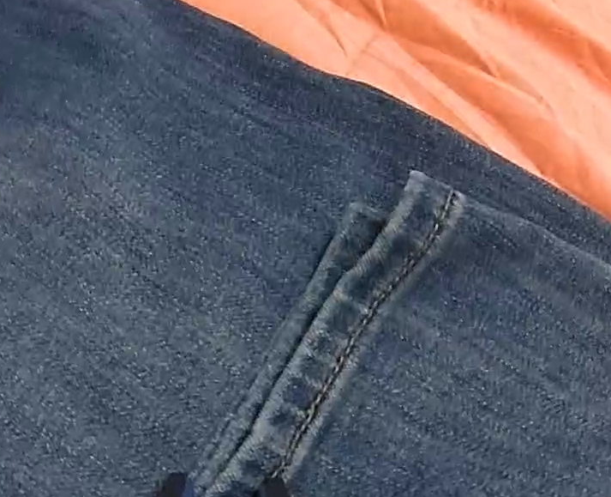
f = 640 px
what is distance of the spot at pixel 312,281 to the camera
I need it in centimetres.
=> roughly 17.5 cm
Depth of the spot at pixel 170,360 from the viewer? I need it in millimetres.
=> roughly 154 mm
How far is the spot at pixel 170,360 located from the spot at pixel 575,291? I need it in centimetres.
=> roughly 11.1 cm
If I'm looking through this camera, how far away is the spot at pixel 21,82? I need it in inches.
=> roughly 8.2 in
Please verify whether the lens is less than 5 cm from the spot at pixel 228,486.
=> no
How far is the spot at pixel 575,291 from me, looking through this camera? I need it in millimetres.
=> roughly 166 mm
